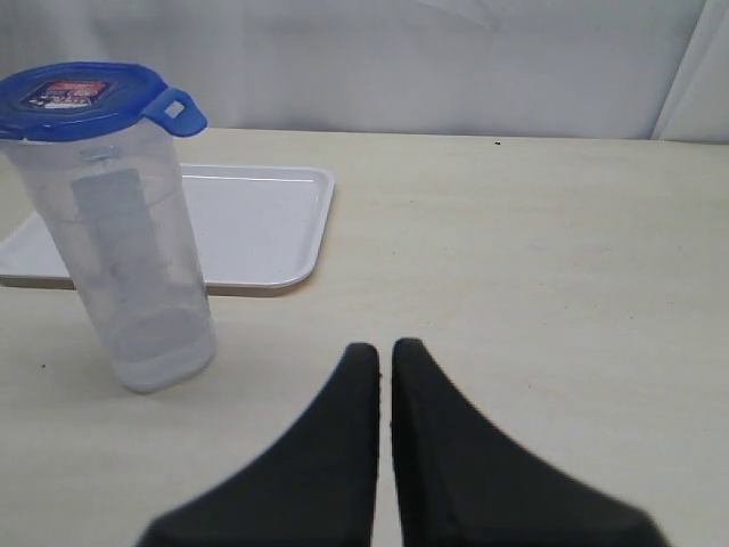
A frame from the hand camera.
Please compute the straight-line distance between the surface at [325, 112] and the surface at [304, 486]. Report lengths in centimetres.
64.8 centimetres.
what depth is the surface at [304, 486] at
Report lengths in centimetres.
6.3 centimetres.
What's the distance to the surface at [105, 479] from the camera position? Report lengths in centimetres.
30.0 centimetres.
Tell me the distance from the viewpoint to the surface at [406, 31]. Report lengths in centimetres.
61.2 centimetres.
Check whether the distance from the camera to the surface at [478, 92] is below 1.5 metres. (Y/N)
Y.
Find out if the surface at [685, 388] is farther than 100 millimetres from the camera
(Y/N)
Y.
